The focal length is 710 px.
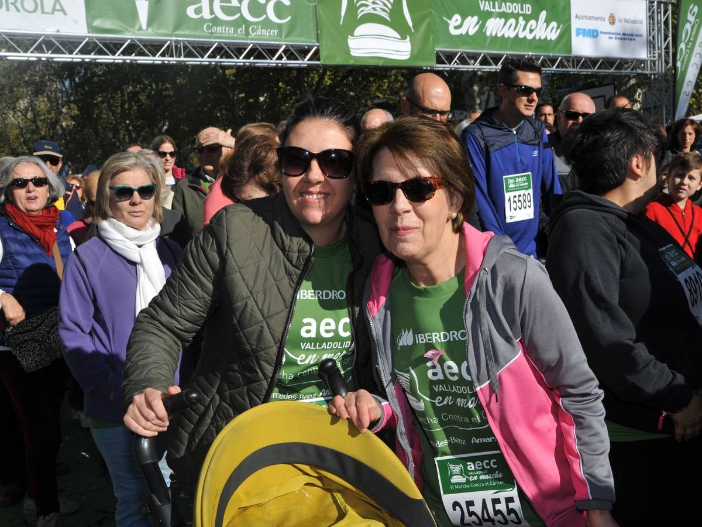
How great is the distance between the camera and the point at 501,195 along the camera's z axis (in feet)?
15.5

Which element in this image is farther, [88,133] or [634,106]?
[88,133]

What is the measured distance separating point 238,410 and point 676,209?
4.18 m

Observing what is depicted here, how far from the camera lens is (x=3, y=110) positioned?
3356 centimetres

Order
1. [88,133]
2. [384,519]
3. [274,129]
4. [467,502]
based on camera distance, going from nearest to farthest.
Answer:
[384,519], [467,502], [274,129], [88,133]

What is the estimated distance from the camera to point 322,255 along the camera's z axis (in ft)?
7.10

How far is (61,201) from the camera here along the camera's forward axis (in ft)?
24.8

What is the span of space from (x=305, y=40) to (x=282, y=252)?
851cm

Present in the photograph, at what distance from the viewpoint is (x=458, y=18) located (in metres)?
11.2

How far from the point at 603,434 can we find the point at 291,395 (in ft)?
2.89

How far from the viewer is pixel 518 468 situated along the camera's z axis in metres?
1.77

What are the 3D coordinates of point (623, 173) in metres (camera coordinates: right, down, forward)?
(0.91, -0.30, 2.36)

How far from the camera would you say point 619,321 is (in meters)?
2.18

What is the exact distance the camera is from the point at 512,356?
175cm

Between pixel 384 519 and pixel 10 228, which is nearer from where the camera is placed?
pixel 384 519

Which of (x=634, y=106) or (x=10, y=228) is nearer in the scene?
(x=10, y=228)

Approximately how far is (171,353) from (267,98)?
23306mm

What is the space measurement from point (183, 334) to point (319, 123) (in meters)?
0.74

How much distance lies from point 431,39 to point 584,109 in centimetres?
497

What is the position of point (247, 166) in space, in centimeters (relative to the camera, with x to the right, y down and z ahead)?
(-55, -52, 378)

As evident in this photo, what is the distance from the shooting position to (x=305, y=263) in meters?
2.09

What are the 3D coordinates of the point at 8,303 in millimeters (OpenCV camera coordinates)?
(-1849, 216, 3859)

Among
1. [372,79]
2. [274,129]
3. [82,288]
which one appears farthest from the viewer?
[372,79]
